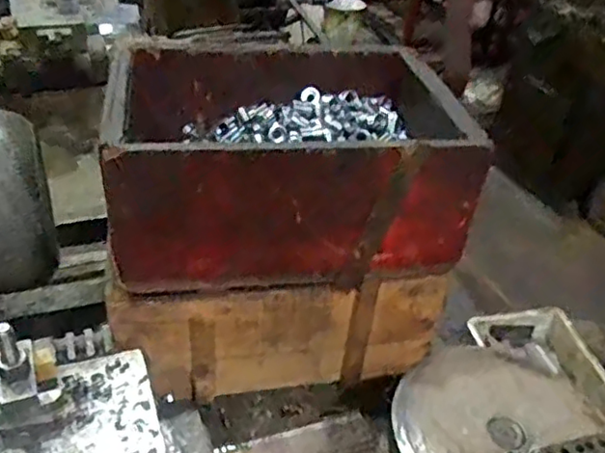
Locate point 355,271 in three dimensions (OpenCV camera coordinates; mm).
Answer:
(53, 45, 642)

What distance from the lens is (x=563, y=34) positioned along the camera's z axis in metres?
2.064

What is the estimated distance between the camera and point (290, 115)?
2.266 feet

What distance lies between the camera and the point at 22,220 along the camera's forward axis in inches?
23.63

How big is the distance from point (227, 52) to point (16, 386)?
43.1 cm

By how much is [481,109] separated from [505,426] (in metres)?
2.144

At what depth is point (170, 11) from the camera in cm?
120.9

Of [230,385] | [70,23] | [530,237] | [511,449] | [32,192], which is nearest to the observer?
[511,449]

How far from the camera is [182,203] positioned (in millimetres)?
561

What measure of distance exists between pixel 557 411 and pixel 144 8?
3.401 feet

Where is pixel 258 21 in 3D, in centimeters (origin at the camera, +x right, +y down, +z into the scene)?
(-8.7, -40.2, 124.5)

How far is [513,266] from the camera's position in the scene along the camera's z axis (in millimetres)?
2328

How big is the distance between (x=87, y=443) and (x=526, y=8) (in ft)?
8.660

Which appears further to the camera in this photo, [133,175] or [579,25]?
[579,25]

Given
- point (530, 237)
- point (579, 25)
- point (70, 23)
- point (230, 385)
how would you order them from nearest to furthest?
point (230, 385) < point (70, 23) < point (579, 25) < point (530, 237)

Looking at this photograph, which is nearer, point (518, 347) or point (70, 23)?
point (518, 347)

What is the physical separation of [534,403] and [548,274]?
185.7 centimetres

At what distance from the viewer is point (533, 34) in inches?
102.96

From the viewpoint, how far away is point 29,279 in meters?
0.628

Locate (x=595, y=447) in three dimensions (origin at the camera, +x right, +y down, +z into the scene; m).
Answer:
(0.238, 0.180, 0.527)

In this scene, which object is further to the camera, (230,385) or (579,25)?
(579,25)

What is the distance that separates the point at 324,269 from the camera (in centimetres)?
64.1

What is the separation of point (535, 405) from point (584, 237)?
1961 millimetres
